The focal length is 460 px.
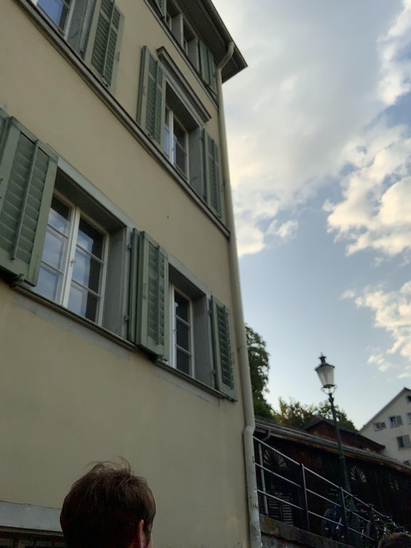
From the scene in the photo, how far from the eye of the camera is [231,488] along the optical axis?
495 centimetres

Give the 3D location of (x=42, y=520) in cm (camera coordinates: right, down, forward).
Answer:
(-91, 137, 256)

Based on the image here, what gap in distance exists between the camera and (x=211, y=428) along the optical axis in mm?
4793

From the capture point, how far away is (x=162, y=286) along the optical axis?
15.0 feet

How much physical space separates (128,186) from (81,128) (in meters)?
0.73

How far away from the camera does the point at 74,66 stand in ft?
14.8

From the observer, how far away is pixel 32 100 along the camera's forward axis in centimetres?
375

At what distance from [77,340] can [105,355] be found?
12.3 inches

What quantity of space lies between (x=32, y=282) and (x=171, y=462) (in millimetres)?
1966

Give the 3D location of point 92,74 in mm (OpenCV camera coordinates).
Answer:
(-1171, -2026, 4734)

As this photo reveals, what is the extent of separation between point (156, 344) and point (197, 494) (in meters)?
1.39

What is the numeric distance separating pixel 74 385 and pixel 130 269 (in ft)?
4.44

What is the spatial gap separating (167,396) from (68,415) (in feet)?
4.26

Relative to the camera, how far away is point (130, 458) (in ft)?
11.4

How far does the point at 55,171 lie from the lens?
3.73 meters

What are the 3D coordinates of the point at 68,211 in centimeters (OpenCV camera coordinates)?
(-125, -55, 418)

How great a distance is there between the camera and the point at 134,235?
443 centimetres

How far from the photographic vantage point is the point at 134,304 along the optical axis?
4.11 metres
